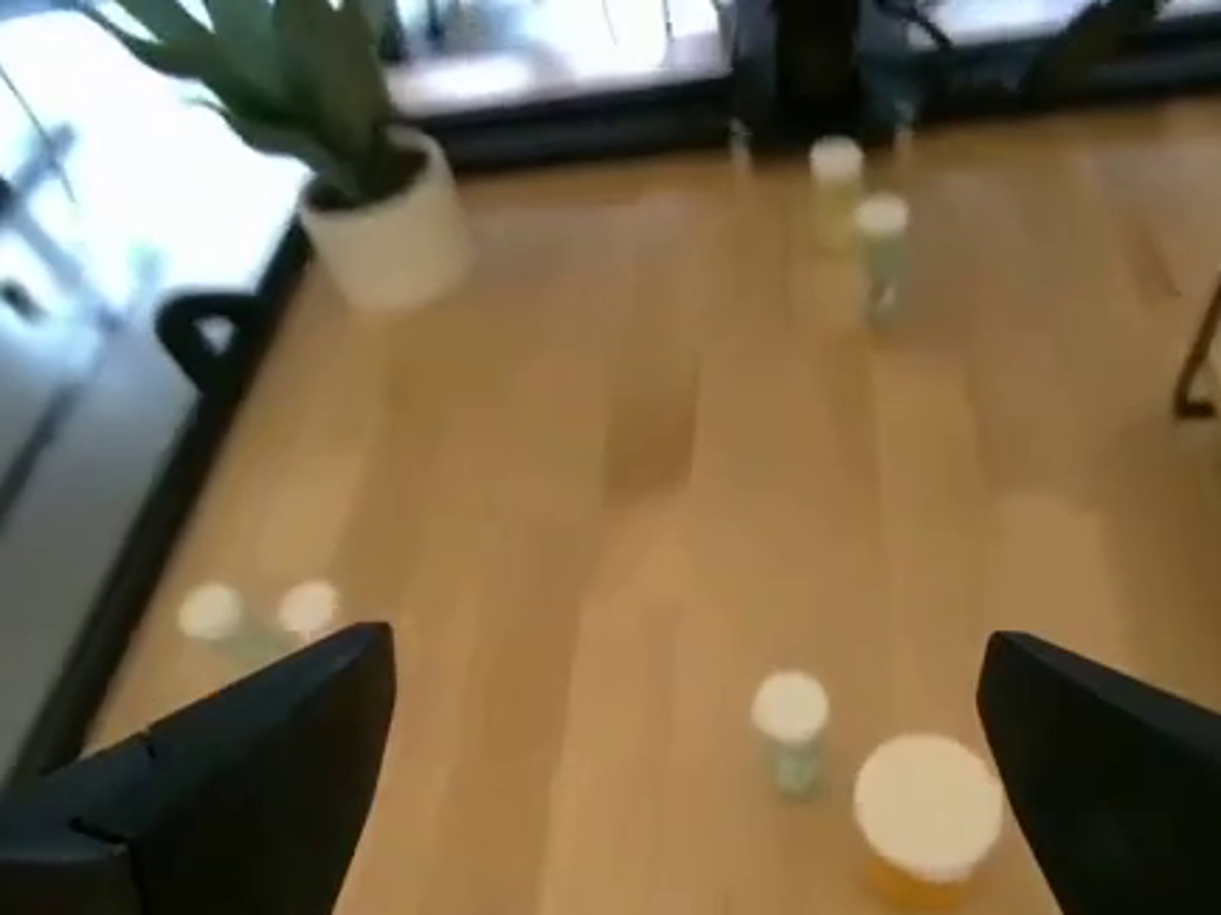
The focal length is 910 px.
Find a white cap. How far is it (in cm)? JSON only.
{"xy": [929, 789], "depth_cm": 29.4}
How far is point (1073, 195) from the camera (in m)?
0.538
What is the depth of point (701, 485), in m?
0.465
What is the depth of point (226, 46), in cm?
48.2
